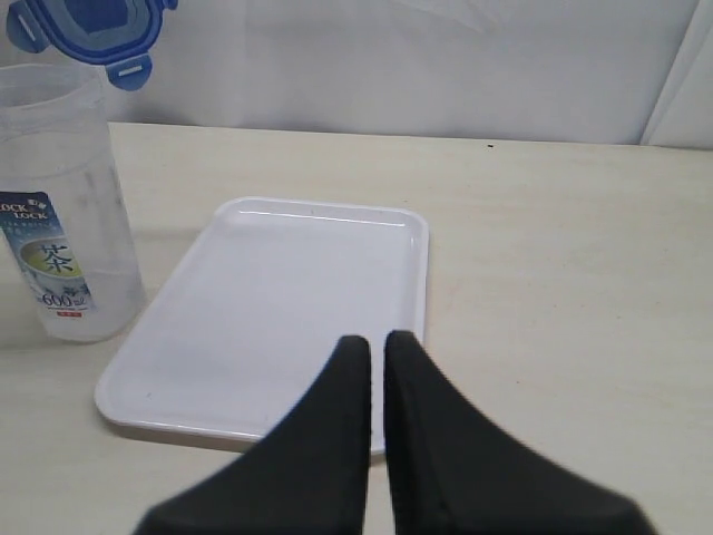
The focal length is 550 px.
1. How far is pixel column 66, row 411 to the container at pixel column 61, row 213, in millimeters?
120 mm
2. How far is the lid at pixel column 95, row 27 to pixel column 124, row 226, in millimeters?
131 mm
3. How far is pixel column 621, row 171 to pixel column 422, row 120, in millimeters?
239 mm
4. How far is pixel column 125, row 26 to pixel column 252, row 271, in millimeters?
210 mm
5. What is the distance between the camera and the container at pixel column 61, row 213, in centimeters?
32.6 cm
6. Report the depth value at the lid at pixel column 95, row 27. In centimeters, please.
29.6 cm
